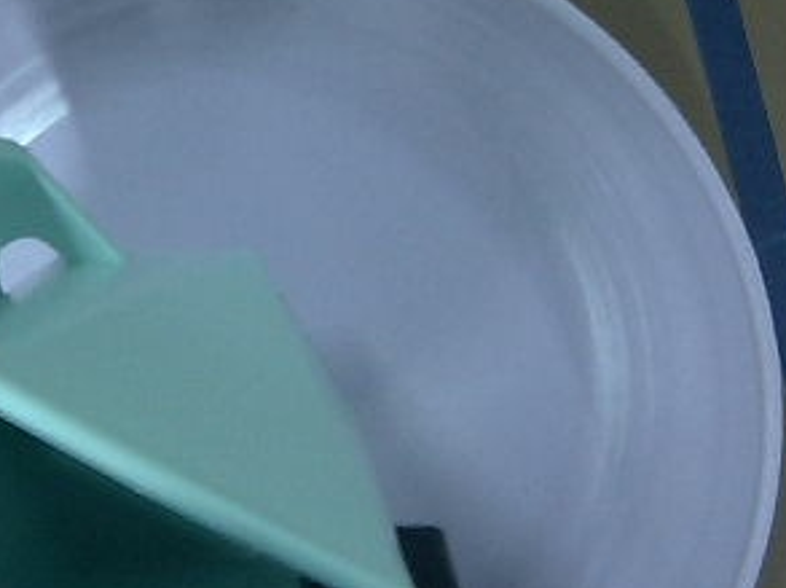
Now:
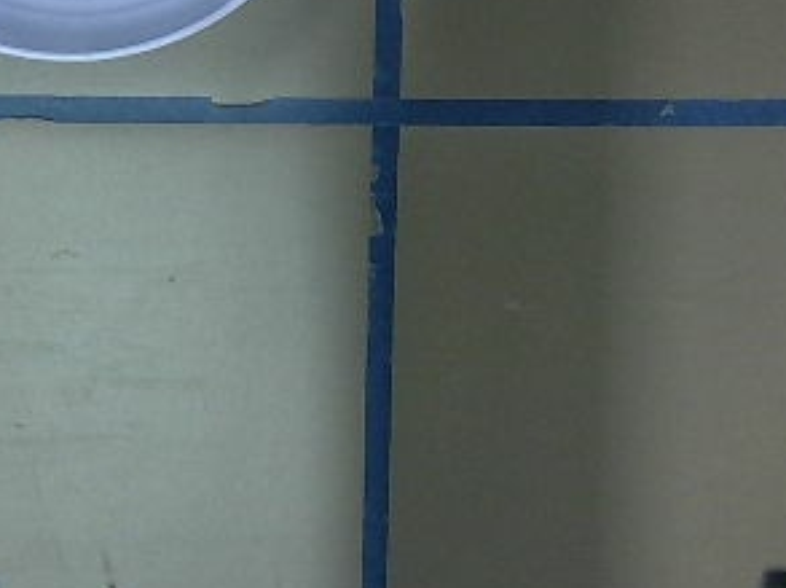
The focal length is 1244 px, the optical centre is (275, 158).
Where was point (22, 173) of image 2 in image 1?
out of view
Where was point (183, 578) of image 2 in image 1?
out of view
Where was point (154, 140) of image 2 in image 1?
out of view
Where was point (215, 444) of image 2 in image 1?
out of view
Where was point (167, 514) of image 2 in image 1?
out of view
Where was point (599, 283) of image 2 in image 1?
out of view
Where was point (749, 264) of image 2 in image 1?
out of view
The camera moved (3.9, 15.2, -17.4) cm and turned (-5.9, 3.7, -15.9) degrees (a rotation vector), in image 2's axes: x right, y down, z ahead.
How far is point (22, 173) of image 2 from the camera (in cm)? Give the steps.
Same point in image 1: out of view, so can't triangulate
Depth ≈ 46.3 cm
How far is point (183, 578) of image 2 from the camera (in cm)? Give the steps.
Same point in image 1: out of view, so can't triangulate
Depth ≈ 49.3 cm
